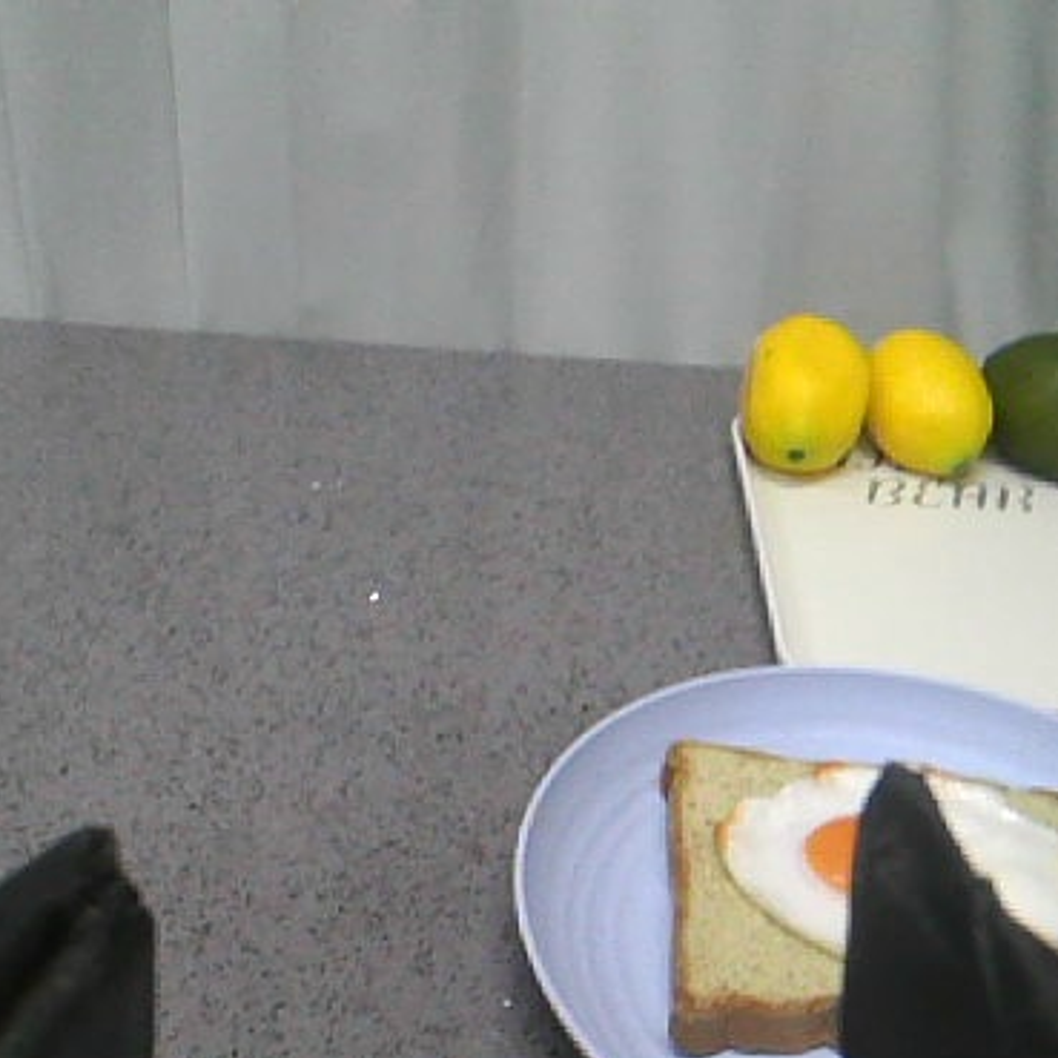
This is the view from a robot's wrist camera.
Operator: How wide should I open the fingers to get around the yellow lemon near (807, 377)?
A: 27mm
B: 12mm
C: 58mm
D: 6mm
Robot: C
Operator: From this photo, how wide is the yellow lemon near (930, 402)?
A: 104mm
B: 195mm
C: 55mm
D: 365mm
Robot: C
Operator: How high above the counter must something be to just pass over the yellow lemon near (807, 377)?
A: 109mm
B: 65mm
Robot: B
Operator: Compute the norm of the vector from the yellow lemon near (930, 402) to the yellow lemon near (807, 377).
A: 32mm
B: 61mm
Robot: B
